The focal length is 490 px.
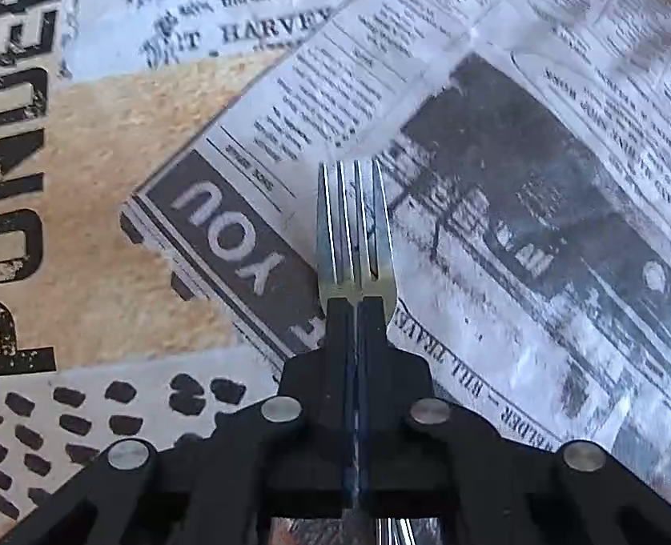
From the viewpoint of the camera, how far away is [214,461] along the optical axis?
0.072 m

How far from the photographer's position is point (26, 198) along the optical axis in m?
0.155

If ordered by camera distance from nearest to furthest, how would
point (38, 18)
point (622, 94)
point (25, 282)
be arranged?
point (25, 282), point (38, 18), point (622, 94)

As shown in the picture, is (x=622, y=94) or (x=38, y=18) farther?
(x=622, y=94)

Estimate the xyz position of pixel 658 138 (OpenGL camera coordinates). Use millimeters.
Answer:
(151, 57, -188)

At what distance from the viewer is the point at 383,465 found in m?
0.076

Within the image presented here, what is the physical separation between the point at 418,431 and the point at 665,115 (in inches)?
8.42

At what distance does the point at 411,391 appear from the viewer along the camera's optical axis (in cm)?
9.1

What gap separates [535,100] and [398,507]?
0.171m

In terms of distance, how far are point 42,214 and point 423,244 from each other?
0.446 feet

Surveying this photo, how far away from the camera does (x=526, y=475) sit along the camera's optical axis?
0.224ft

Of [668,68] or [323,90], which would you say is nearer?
[323,90]

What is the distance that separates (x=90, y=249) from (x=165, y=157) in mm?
42

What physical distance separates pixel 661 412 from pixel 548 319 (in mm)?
68

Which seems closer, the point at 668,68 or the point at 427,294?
the point at 427,294

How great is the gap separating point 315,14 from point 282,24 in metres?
0.015

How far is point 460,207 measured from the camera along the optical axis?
0.555 feet

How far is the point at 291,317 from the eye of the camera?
0.514 feet

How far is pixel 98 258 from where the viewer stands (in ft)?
0.506

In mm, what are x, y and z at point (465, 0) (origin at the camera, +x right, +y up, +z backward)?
(60, 123, -195)

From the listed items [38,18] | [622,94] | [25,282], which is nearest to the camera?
[25,282]

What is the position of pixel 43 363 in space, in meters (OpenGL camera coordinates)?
(-0.098, -0.035, -0.144)

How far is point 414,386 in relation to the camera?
92 millimetres
